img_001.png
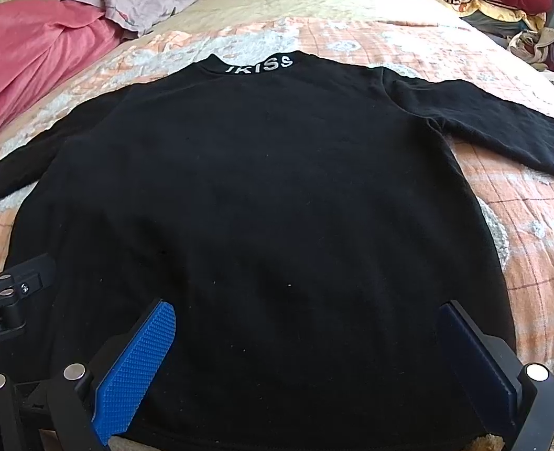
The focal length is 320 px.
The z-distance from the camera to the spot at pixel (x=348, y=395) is 16.1 centimetres.
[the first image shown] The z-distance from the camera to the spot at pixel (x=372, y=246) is 20.6 centimetres.
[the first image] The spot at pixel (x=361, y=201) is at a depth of 22.9 centimetres.
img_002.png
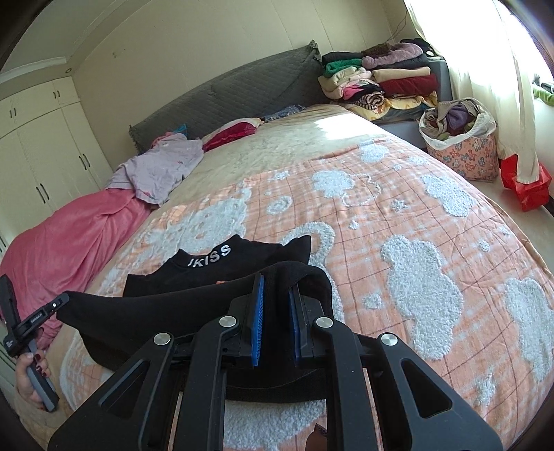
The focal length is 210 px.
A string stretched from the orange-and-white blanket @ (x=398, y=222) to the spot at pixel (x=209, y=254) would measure 32.8 centimetres.
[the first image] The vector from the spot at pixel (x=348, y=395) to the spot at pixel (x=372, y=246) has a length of 9.6 centimetres.
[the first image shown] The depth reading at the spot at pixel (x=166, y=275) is 20.6 centimetres.
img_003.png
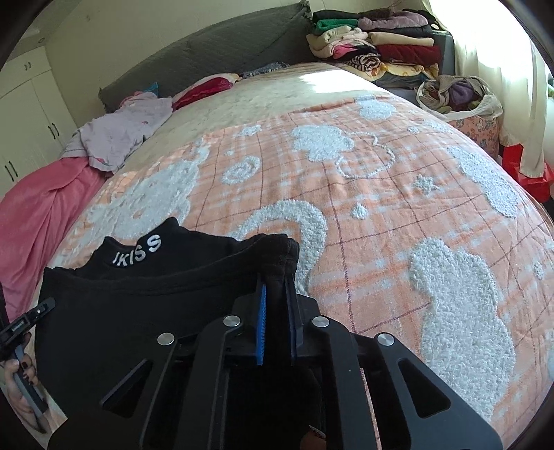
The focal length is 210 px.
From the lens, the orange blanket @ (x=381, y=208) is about 18.6 centimetres away.
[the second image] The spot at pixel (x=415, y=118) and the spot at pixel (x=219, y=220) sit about 152.4 centimetres from each other.
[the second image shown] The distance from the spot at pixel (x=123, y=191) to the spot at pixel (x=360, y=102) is 152.8 centimetres.
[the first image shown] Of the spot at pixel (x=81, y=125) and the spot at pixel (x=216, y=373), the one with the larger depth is the spot at pixel (x=81, y=125).
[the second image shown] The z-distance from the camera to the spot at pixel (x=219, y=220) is 50.4 centimetres.
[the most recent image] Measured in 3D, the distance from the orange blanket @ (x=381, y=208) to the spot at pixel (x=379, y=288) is 8.5 centimetres.
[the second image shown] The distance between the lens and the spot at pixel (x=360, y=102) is 119.9 centimetres.
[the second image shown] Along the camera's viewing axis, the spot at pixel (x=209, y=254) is 37.3 centimetres out.
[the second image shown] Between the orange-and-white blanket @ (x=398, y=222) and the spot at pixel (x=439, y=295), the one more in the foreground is the spot at pixel (x=439, y=295).
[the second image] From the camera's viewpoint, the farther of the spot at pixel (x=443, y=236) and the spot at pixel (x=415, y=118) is the spot at pixel (x=415, y=118).
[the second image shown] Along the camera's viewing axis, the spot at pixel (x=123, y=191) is 78.7 centimetres out.
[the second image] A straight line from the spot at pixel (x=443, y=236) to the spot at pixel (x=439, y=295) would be 9.9 centimetres long.
